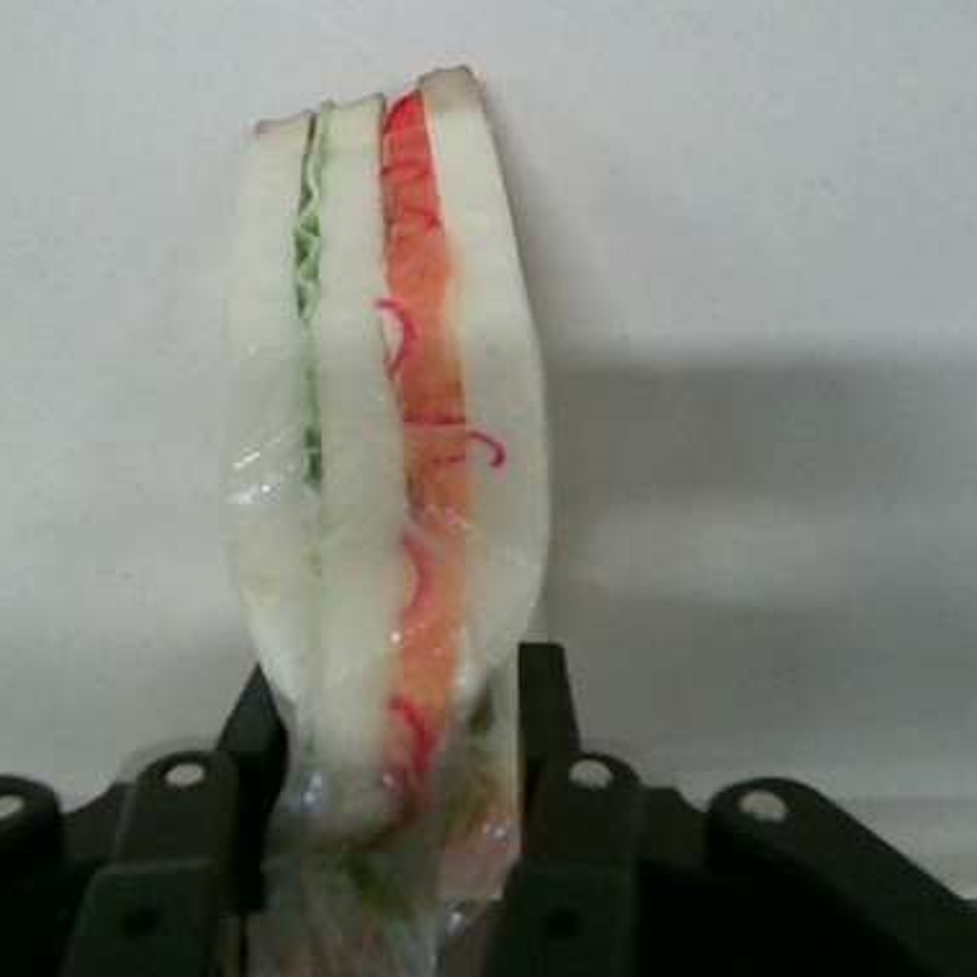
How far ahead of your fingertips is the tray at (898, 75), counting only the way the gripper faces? 5.6 centimetres
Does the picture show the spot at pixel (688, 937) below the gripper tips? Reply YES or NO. YES
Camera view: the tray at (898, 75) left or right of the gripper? right
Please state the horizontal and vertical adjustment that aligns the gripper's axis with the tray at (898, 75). 9.5 centimetres to the right / 10.5 centimetres up
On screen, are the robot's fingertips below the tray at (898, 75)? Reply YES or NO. YES
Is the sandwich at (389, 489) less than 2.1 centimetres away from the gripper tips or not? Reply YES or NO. NO
